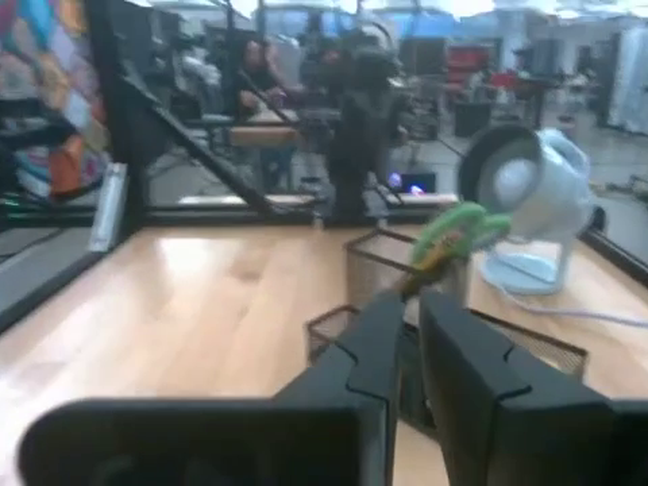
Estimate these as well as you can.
For the fingertips to be even with the scissors, the arm must advance 203 mm.
The lateral move that lines the hand up with the scissors is 58 mm right.
